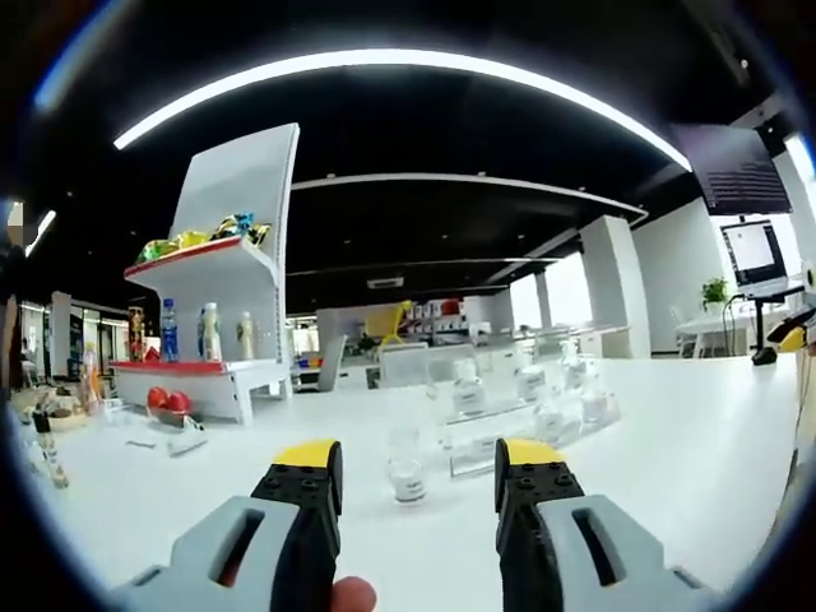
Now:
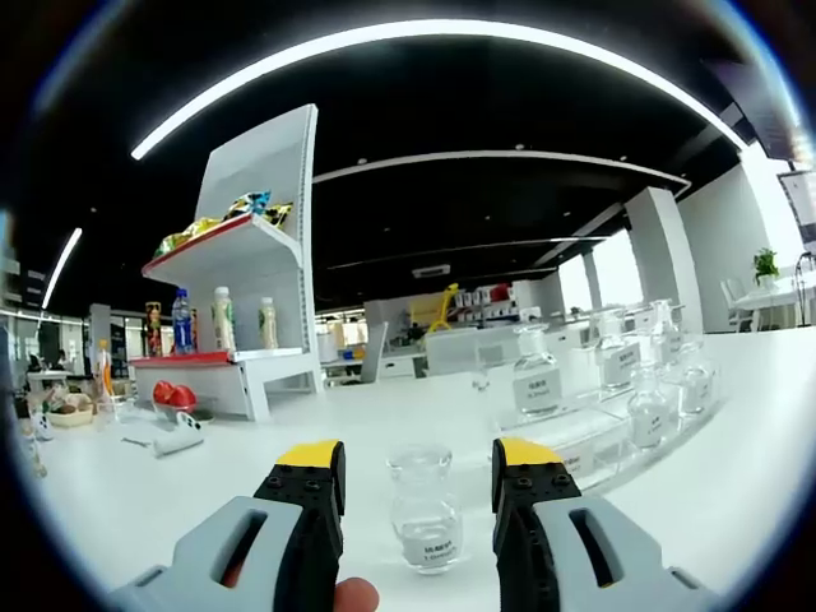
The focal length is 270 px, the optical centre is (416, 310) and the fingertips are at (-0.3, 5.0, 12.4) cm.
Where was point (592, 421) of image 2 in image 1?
[515, 424]
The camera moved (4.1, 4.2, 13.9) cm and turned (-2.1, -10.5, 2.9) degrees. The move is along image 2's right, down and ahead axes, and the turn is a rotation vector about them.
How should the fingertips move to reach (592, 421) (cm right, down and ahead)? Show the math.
Match in image 1: (515, 424)
Lens distortion: too large to triangulate
Depth by eye ≈ 19.0 cm
Right of the camera ≈ 15.8 cm
Down from the camera ≈ 10.0 cm
From the fingertips = (right, down, depth) - fingertips = (15.8, 10.0, 19.0) - (-0.3, 5.0, 12.4) = (16.1, 5.0, 6.6) cm
Between the fingers? no
